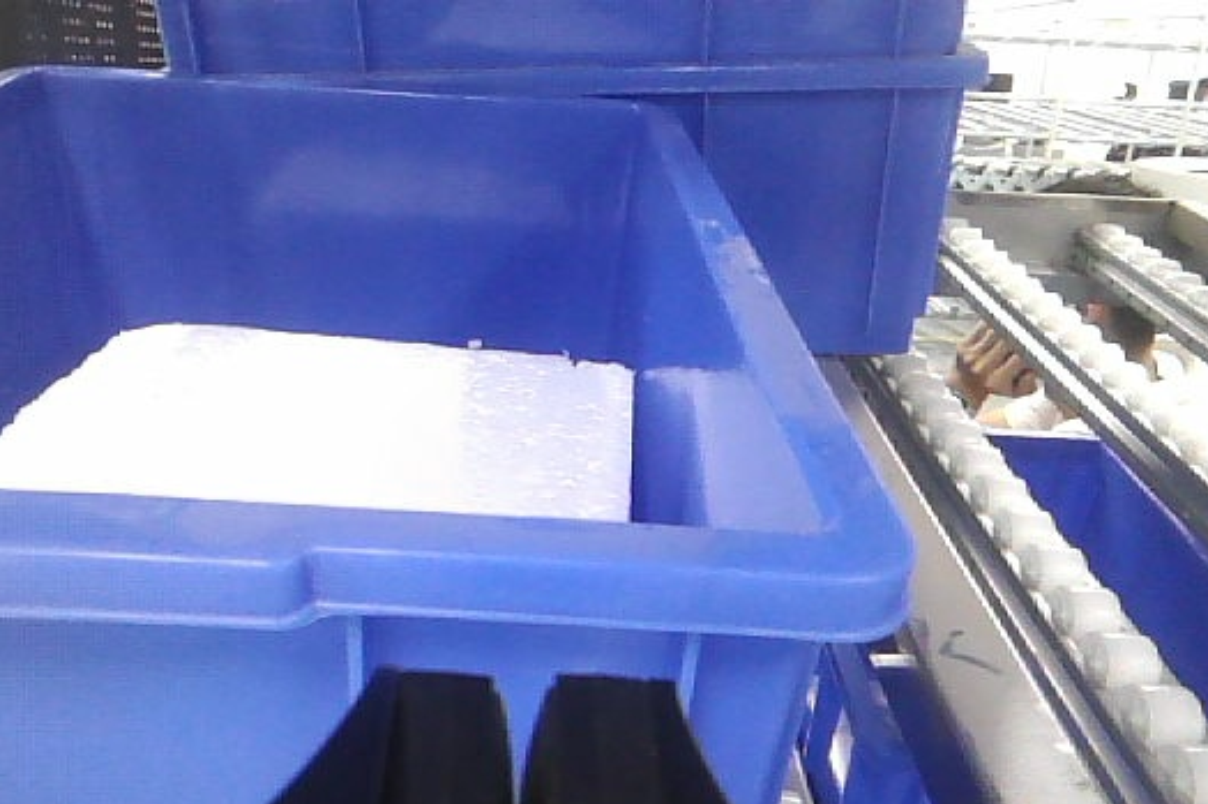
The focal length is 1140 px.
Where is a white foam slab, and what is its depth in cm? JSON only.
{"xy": [307, 427], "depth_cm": 45.6}
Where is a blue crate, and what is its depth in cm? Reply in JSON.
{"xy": [356, 574], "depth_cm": 20.4}
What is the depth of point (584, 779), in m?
0.096
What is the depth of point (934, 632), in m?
0.439
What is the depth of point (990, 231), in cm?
109.0
